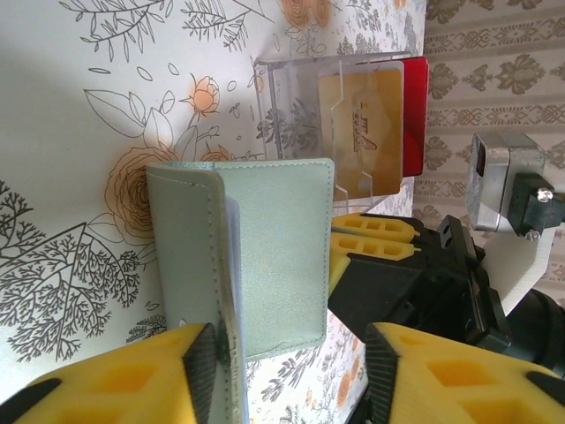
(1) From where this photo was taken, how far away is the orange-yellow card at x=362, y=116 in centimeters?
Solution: 23.0 centimetres
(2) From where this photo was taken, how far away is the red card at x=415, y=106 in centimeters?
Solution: 24.8 centimetres
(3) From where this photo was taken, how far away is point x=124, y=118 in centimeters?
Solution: 13.0 centimetres
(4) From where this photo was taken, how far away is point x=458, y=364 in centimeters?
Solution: 6.9 centimetres
